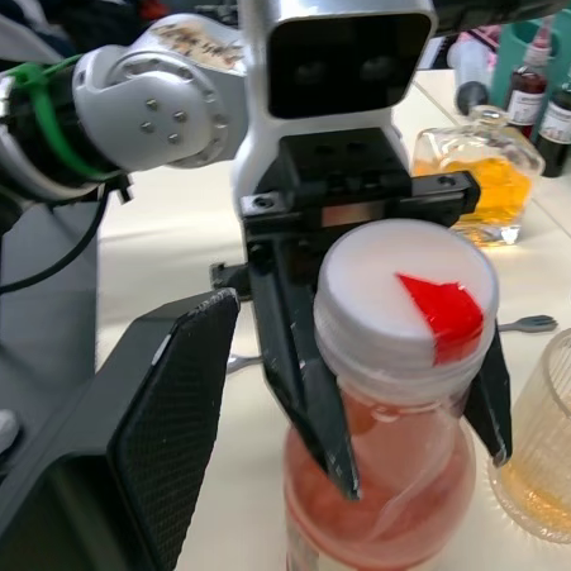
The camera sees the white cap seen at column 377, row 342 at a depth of 9 cm.
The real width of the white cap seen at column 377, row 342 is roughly 4 cm.
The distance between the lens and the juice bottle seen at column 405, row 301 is 9 cm.
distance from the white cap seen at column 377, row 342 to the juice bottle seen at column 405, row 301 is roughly 1 cm
